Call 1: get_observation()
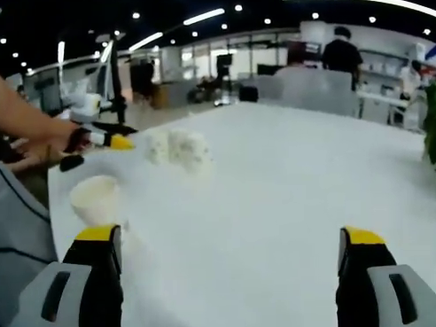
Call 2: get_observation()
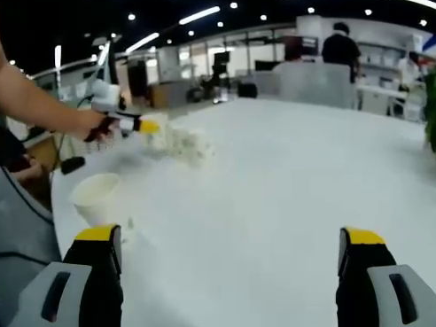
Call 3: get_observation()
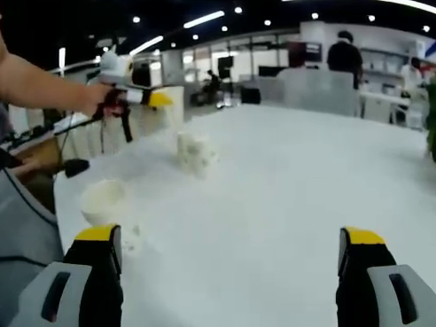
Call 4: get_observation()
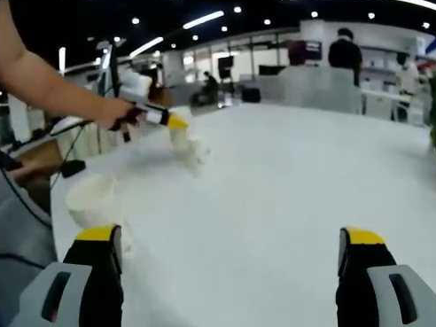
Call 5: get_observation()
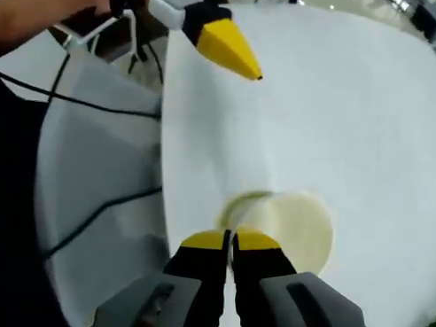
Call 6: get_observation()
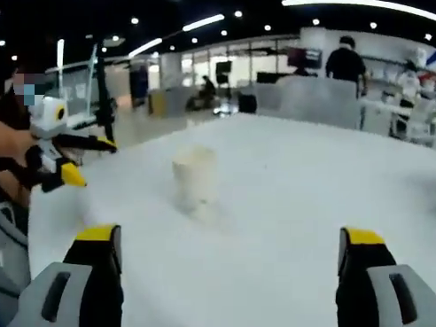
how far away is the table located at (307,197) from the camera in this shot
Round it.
0.4 m
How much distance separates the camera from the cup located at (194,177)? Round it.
0.3 m
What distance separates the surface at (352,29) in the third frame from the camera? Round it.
2.9 m
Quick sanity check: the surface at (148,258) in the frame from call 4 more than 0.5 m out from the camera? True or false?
false
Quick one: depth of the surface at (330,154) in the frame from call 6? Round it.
0.5 m
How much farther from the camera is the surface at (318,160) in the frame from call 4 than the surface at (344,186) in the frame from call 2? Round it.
0.1 m
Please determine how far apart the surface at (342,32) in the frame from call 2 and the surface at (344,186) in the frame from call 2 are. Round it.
2.5 m
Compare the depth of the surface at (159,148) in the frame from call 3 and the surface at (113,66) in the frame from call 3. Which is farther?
the surface at (159,148) in the frame from call 3
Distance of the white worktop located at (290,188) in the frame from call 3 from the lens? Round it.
0.4 m
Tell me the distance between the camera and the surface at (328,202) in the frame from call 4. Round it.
0.3 m
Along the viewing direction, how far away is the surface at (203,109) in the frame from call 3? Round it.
5.2 m
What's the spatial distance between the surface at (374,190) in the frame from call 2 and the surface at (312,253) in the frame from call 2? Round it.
0.2 m
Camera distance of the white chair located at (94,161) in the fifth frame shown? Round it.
0.2 m
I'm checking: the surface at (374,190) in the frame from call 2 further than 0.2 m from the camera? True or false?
true
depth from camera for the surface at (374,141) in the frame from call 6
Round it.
0.6 m
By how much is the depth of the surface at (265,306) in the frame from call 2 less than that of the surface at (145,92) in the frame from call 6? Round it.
5.3 m
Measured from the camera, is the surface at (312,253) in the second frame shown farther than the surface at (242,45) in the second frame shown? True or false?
false
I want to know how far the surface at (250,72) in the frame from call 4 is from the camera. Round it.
5.2 m
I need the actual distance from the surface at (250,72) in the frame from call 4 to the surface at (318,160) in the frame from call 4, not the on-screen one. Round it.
5.6 m
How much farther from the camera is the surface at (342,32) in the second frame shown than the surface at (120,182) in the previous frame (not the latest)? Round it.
1.3 m
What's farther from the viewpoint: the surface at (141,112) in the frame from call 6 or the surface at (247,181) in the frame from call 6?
the surface at (141,112) in the frame from call 6
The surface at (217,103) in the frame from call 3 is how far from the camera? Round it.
5.7 m
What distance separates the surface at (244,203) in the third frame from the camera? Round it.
0.3 m
